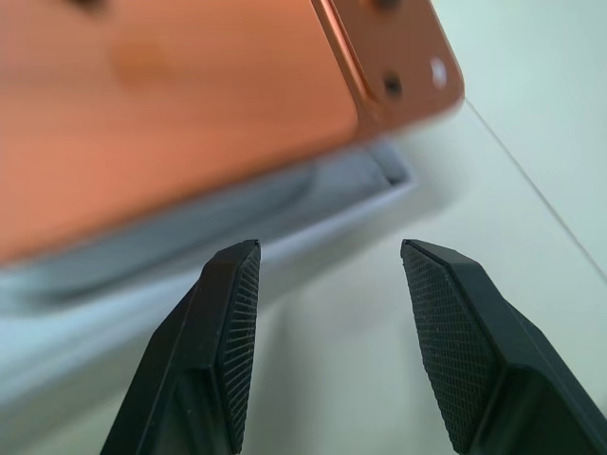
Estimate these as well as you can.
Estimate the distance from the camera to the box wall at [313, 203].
~15.5 cm
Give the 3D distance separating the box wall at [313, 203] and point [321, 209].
~0.4 cm
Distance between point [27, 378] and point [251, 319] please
~6.4 cm
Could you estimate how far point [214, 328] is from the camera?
~6.4 cm
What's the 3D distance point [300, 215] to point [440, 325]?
~8.3 cm
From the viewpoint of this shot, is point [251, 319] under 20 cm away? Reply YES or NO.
YES
